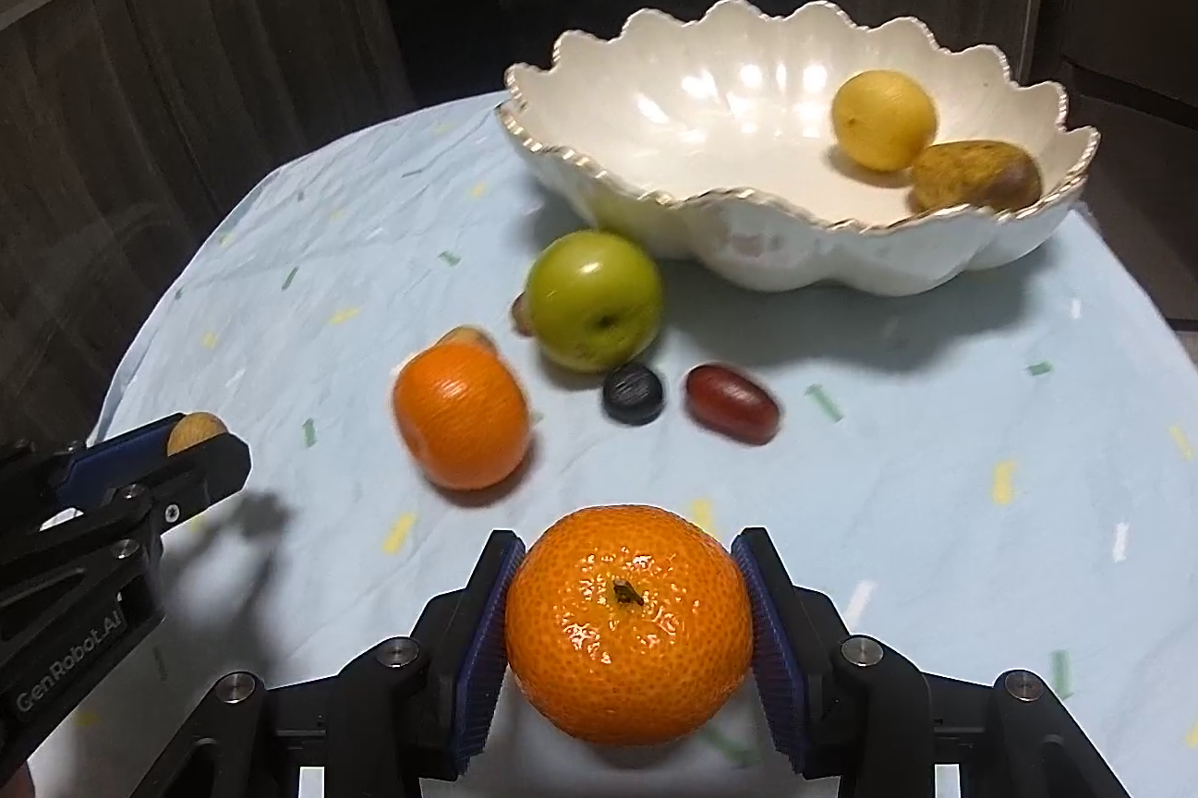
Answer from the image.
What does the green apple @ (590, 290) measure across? 0.045 metres.
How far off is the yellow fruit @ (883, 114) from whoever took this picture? 0.227 metres.
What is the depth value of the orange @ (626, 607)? 0.086 metres.
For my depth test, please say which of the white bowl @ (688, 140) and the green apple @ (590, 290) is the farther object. The white bowl.
